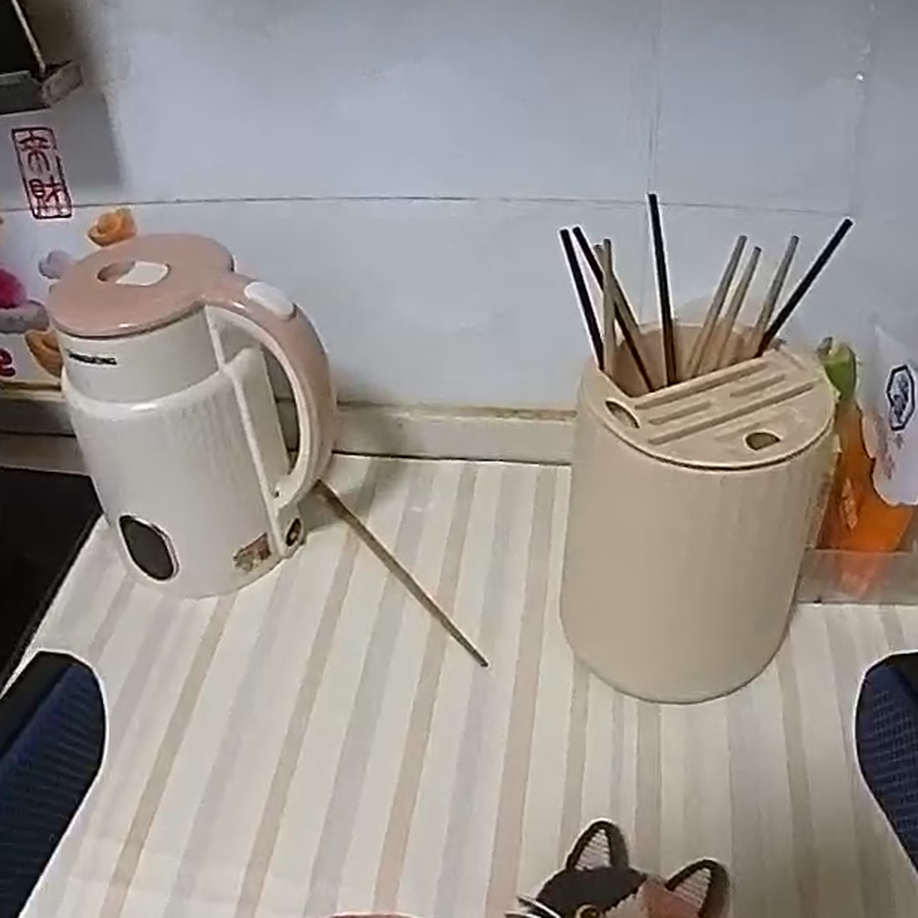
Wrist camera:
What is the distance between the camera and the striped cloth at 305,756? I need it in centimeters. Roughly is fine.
It's 52 cm away.
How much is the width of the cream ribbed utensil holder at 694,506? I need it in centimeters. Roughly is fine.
Looks like 14 cm.
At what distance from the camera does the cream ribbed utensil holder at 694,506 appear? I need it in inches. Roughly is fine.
Depth: 17 in.
